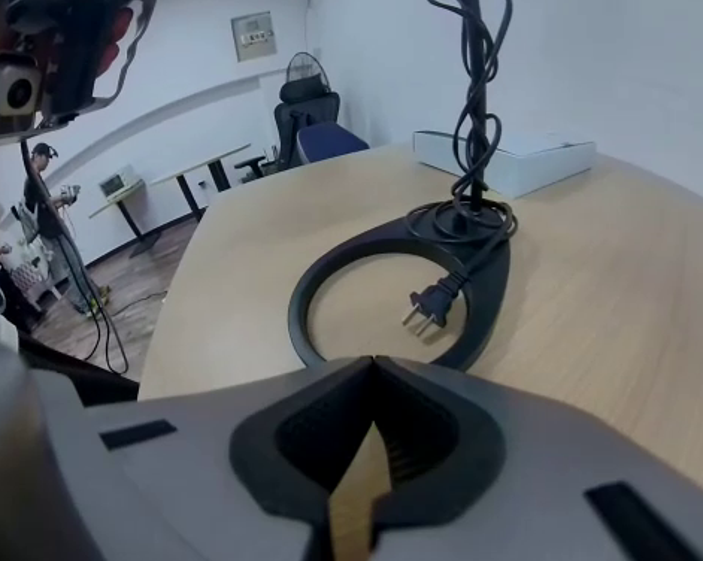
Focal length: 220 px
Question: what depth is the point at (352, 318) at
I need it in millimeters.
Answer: 161 mm

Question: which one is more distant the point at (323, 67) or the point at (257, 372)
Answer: The point at (323, 67)

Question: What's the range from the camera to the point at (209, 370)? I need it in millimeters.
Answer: 152 mm

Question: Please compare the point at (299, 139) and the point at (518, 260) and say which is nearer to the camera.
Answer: The point at (518, 260)

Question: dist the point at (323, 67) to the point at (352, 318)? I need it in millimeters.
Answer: 3036 mm

